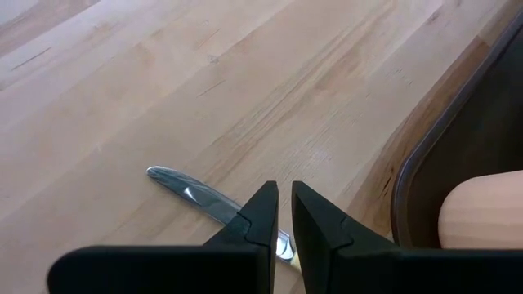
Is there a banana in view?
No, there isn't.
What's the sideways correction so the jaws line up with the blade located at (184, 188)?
Left 0.061 m
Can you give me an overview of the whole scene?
The view looks down on a light wooden surface with visible grain, where a shiny metal blade is lying. Black gripper fingers reach in from the bottom and cover part of it. On the right is part of a dark container with a smooth, pale pinkish object by it.
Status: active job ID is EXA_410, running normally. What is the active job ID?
EXA_410
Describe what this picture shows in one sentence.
A shiny metal blade, like that of a table knife, lies on a light wooden surface in front of a dark gripper, with part of a dark container at the right edge.
